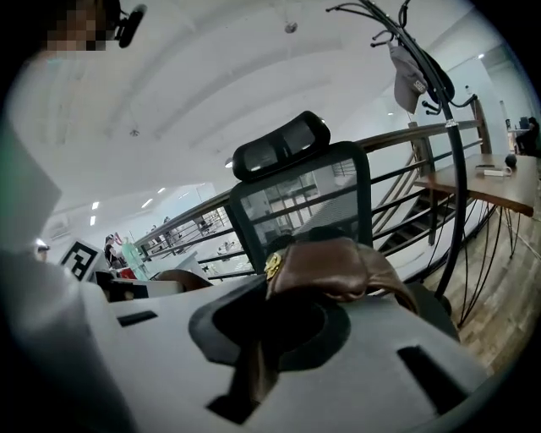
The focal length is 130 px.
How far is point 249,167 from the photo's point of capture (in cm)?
46.5

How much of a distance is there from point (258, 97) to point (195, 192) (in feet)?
15.534

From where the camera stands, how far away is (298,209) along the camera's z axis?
1.384ft

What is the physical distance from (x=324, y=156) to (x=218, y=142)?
15.780ft

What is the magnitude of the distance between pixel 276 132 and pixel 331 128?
15.741 ft

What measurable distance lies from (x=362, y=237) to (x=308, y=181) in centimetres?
24.5

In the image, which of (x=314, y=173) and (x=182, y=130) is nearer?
(x=314, y=173)

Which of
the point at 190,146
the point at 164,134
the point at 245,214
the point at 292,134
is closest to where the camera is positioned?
the point at 292,134

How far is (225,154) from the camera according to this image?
4.516 metres

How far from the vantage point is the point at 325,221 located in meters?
0.387

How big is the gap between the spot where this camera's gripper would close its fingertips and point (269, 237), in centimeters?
37.0

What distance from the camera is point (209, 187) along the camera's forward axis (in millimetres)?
5543

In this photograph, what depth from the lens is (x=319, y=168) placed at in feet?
1.247

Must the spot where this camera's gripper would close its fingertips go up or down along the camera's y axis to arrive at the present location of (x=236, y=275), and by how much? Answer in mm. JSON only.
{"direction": "down", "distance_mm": 445}

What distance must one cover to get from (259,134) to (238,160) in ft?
14.643

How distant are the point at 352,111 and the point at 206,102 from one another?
169.90 inches

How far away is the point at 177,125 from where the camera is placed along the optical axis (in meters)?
2.688

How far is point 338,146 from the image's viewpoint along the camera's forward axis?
0.344 m

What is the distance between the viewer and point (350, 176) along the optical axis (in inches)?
13.38

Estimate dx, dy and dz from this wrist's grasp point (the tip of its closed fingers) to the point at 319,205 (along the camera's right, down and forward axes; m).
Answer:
(0.162, -0.076, 0.284)

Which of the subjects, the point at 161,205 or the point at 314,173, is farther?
the point at 161,205

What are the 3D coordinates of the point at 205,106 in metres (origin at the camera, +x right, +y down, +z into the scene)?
(-1.755, -2.847, 2.599)

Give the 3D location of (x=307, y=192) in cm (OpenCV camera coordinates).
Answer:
(11.8, -6.8, 40.5)

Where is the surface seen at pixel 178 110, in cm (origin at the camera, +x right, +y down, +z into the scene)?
(-233.3, -259.4, 225.5)

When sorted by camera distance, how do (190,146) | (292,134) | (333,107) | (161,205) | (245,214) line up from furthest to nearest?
1. (161,205)
2. (190,146)
3. (333,107)
4. (245,214)
5. (292,134)

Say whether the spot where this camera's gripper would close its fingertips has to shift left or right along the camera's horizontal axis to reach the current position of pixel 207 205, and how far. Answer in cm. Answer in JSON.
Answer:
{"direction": "left", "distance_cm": 39.5}
